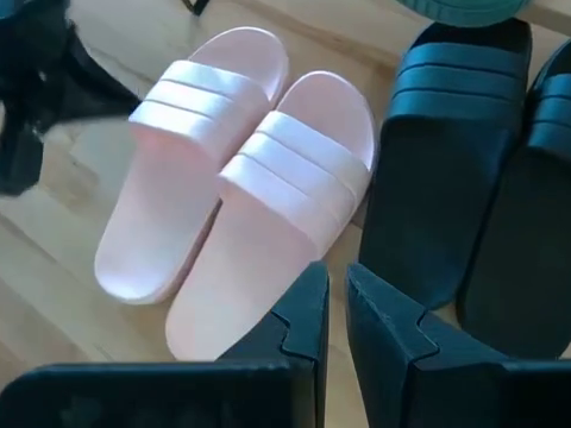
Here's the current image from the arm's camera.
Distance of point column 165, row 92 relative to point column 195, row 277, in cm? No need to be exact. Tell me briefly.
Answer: About 15 cm.
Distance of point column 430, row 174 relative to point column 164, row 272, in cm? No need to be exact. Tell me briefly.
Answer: About 22 cm.
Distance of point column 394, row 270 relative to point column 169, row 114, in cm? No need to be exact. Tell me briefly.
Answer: About 20 cm.
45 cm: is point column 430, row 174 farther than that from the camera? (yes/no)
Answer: no
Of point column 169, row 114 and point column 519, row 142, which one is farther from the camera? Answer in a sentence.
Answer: That's point column 169, row 114.
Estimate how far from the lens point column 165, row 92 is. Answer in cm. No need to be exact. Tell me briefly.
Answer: Estimated at 31 cm.
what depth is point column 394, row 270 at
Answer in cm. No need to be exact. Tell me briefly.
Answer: 26 cm from the camera.
